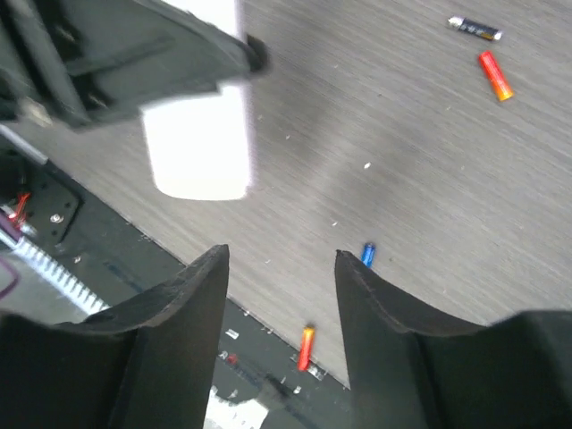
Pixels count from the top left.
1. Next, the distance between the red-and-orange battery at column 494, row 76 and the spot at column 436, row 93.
Approximately 45 millimeters.
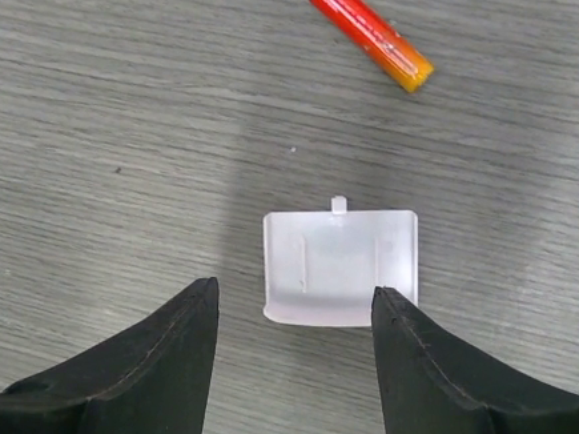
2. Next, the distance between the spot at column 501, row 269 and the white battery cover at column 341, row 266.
Approximately 50 millimeters.
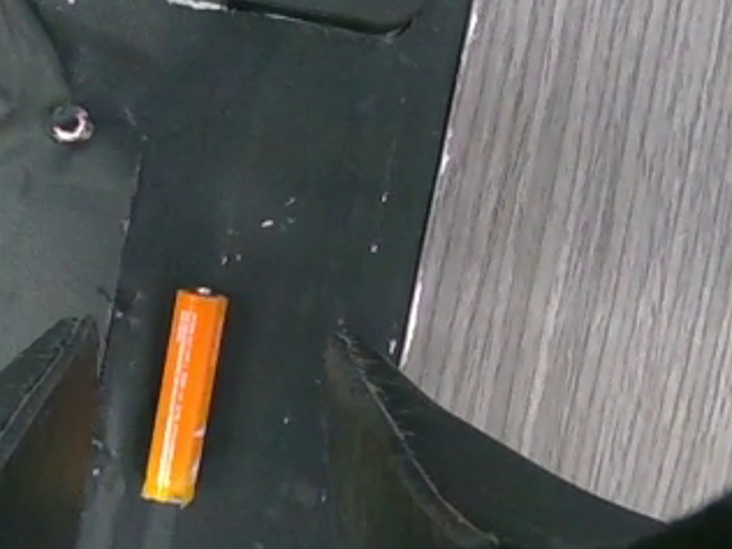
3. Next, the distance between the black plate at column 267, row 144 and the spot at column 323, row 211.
Approximately 18 millimeters.
